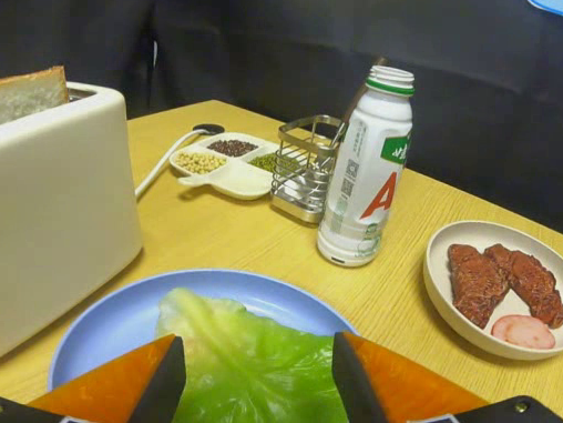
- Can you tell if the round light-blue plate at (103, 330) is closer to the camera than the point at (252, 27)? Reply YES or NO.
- YES
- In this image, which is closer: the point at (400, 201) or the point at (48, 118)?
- Closer: the point at (48, 118)
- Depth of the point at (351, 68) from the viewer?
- Its depth is about 0.618 m.
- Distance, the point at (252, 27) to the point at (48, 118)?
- Somewhere around 0.644 m.
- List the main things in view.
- There is a toaster with bread, a divided dish of beans, a metal holder, a white bottle, a bowl of meat-like pieces, and a blue plate with a green leaf on a wooden table.
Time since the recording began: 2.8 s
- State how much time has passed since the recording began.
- 2.8 s
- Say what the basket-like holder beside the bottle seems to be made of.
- It seems to be made of shiny metal.
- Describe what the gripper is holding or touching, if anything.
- The gripper's fingers are open on either side of a green leaf over the blue plate, and it doesn't seem to be holding anything.
